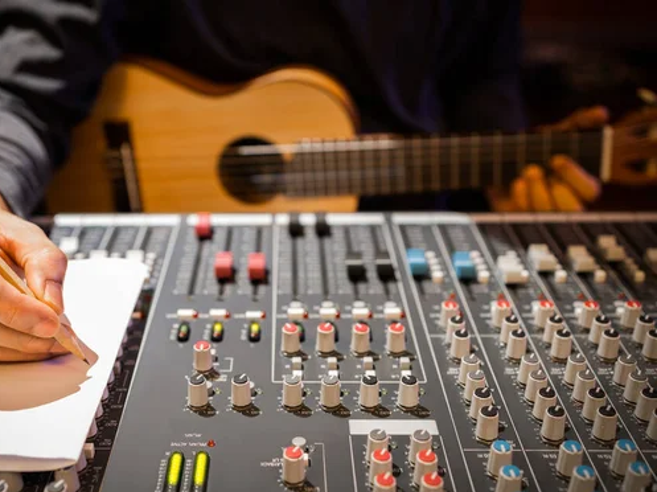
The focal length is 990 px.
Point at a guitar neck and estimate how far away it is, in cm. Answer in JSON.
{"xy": [431, 162], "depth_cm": 122.6}
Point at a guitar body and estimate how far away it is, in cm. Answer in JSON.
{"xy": [198, 138], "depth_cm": 127.2}
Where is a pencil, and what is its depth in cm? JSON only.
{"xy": [23, 287], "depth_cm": 80.3}
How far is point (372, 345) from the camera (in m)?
0.834
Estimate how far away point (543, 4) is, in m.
1.638
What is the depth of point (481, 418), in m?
0.749
